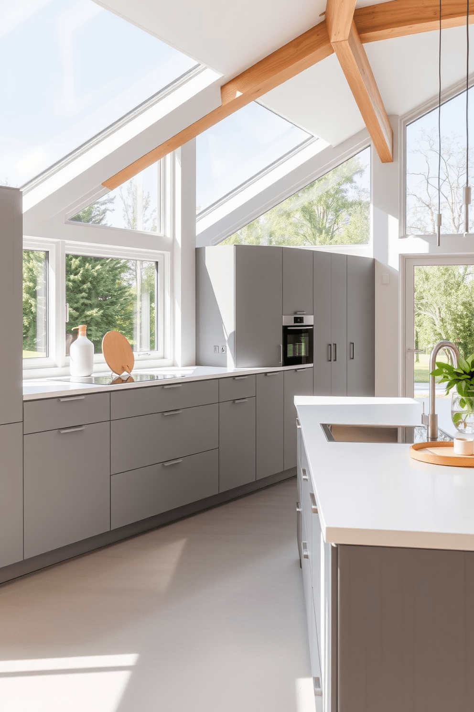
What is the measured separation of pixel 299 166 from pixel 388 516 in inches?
213

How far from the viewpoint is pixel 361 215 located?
21.3ft

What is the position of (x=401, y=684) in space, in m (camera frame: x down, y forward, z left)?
(0.64, 1.27, -0.32)

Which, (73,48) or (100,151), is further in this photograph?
(100,151)

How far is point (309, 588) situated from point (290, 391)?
9.84 ft

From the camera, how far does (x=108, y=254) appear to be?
15.3 ft

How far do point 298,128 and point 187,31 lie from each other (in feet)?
8.09

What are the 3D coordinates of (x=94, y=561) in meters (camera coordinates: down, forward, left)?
(1.07, 3.39, 0.74)

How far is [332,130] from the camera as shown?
609cm

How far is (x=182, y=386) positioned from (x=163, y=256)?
1465mm

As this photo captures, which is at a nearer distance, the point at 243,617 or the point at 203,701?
the point at 203,701

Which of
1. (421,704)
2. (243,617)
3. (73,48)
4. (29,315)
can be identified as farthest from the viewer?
(29,315)

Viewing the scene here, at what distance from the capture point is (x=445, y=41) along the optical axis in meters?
5.32

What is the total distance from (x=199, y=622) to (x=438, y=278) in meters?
4.69

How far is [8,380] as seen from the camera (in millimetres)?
3035

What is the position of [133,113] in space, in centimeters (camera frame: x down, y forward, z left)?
(-157, 420, 67)

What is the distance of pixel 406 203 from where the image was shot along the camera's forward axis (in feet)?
21.0

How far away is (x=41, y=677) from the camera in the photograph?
7.47 feet

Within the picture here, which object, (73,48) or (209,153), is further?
(209,153)

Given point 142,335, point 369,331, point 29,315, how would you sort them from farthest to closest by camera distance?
1. point 369,331
2. point 142,335
3. point 29,315

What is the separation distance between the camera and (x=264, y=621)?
2.70 m

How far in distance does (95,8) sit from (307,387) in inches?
128

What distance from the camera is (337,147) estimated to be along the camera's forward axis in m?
6.44
